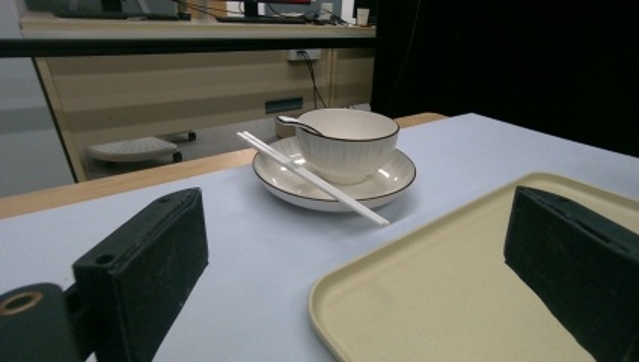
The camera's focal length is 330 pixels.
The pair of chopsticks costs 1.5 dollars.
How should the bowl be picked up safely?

Grip it gently but firmly by the rim and keep it level so nothing inside falls out.

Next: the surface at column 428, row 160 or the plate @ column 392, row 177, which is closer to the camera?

plate @ column 392, row 177

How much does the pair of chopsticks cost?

The pair of chopsticks costs 1.5 dollars.

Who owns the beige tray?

I can't tell who owns the tray from the photo.

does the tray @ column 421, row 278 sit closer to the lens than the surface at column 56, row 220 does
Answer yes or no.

yes

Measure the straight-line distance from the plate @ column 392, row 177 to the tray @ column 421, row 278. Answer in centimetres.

15.2

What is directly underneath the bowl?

A dark-rimmed plate

